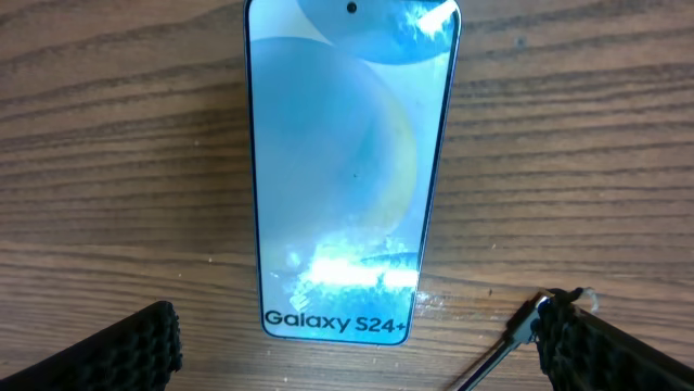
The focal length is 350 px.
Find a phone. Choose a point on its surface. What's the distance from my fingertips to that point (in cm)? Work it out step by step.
Where the fingertips would meet: pixel (344, 321), depth ≈ 9.5 cm
Phone: pixel (350, 59), depth ≈ 12.5 cm
Ahead = object depth - fingertip depth = 12.5 - 9.5 = 3.0 cm
Right of the fingertips ≈ 0.2 cm
Down from the fingertips ≈ -8.2 cm
Distance = sqrt(ahead^2 + right^2 + down^2) = sqrt(3.0^2 + 0.2^2 + (-8.2)^2) = 8.7 cm
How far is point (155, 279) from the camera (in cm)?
18.0
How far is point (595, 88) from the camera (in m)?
0.14
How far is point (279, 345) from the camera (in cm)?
19.5
